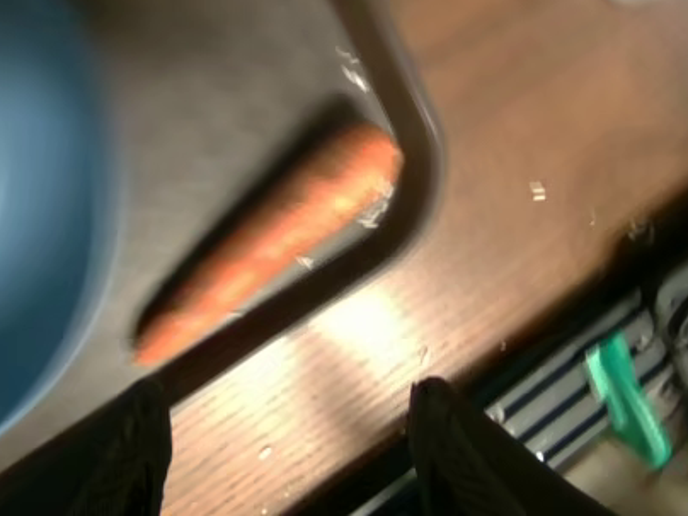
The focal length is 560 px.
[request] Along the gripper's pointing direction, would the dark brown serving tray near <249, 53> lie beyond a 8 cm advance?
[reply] Yes.
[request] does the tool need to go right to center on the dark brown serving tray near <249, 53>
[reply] No.
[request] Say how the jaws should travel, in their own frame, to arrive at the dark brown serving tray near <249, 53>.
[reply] 1.3 cm to the left / 3.4 cm up / 14.0 cm forward.
